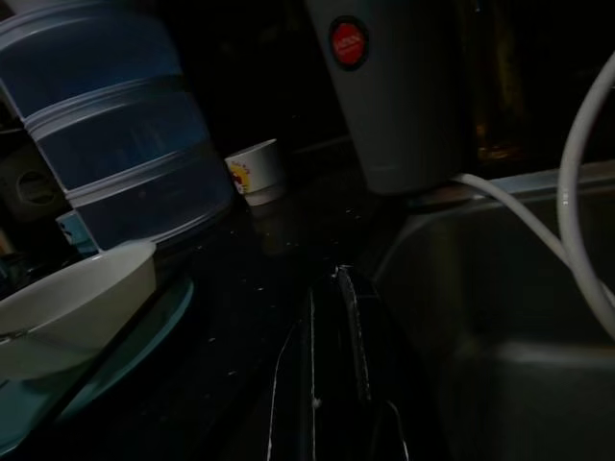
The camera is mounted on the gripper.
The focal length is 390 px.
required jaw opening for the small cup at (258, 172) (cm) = 7.5
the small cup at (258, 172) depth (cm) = 56.7
